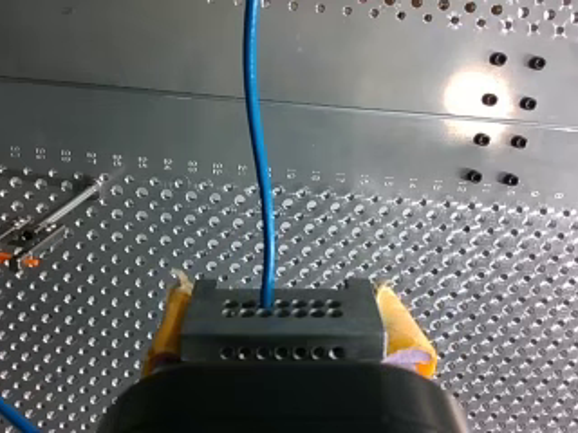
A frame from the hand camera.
**Could you estimate how far the spot at (244, 148) is from the camera?**
Approx. 43.4 centimetres.

**Give me the range from the camera to the spot at (76, 22).**
Approx. 40.3 centimetres.

**How far back from the lens is the spot at (304, 166)?**
Approx. 44.0 centimetres.

**From the spot at (427, 112), how far is the spot at (481, 119)?**
Approx. 4.4 centimetres.

**How far apart, point to point, are the spot at (89, 379) and the spot at (6, 320)?**
Approx. 9.0 centimetres.

